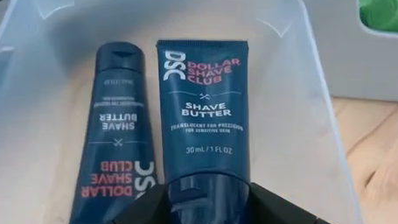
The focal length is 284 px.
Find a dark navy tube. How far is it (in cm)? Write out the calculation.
Position in the image: (204, 122)
Opposite edges: (162, 147), (247, 145)
Span in pixels = √((247 - 162)² + (147 - 145)²) = 85 px
Real span ≈ 2.9 cm
Depth = focal length · real span / span in pixels = 284 · 2.9 / 85 = 9.7 cm
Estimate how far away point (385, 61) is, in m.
0.153
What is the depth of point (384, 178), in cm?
16.5
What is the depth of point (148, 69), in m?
0.176
